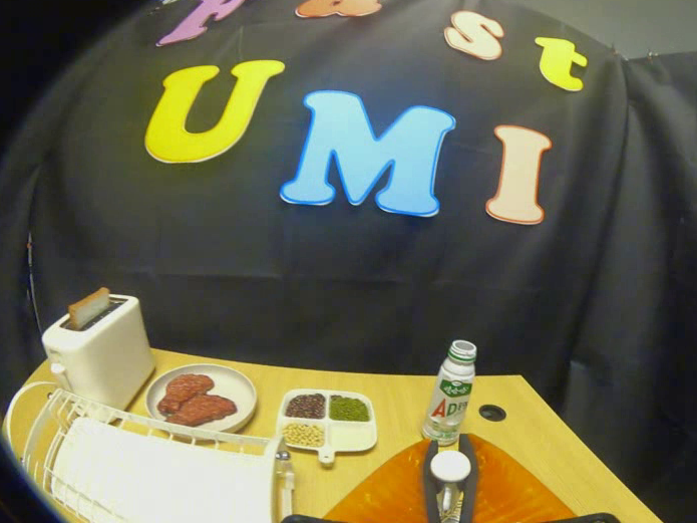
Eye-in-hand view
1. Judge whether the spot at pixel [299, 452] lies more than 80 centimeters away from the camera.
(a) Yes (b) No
(b) No
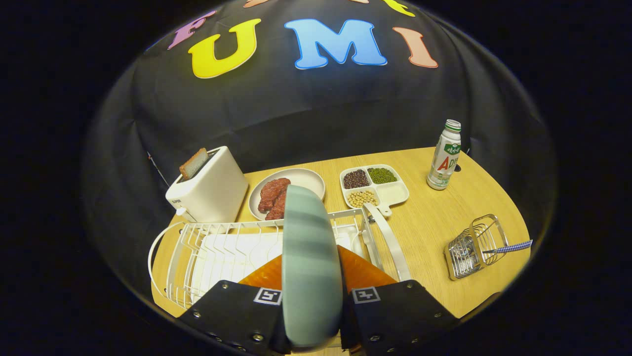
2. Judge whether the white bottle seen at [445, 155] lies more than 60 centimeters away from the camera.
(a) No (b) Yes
(a) No
